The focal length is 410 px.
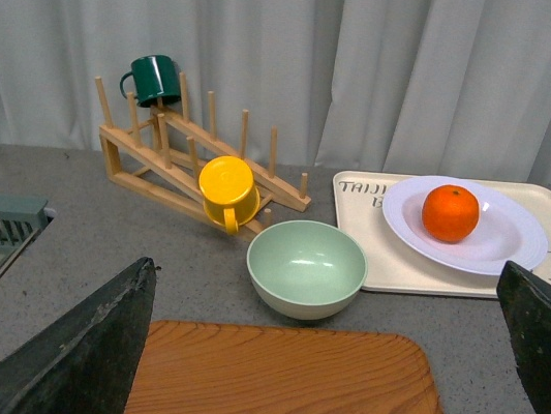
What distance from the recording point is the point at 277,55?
0.644 meters

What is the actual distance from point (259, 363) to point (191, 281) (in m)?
0.149

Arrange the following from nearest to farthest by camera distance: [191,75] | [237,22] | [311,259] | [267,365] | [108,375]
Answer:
[108,375] → [267,365] → [311,259] → [237,22] → [191,75]

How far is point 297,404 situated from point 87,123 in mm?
629

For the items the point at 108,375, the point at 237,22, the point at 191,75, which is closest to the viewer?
the point at 108,375

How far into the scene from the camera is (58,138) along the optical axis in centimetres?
76.8

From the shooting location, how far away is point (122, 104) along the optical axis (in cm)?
72.5

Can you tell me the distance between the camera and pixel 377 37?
2.042 ft

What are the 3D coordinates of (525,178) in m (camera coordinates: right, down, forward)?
(0.464, -0.053, 0.749)

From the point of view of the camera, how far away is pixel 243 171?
1.691 ft

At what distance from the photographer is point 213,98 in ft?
2.185

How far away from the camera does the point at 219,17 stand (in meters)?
0.632

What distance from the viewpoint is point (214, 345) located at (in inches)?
16.72

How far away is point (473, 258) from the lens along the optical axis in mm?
568

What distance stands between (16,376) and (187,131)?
641mm

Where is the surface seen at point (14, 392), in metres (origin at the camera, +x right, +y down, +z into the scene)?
(-0.038, 0.027, 0.061)

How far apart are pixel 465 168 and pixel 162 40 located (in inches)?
22.53

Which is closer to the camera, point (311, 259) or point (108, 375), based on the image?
point (108, 375)

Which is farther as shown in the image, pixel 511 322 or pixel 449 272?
pixel 449 272

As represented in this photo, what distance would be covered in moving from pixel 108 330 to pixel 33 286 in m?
0.493

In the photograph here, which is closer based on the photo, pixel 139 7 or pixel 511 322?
pixel 511 322

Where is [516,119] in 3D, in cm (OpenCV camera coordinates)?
(40.5, -14.7, 67.7)

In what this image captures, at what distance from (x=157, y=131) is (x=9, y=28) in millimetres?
277
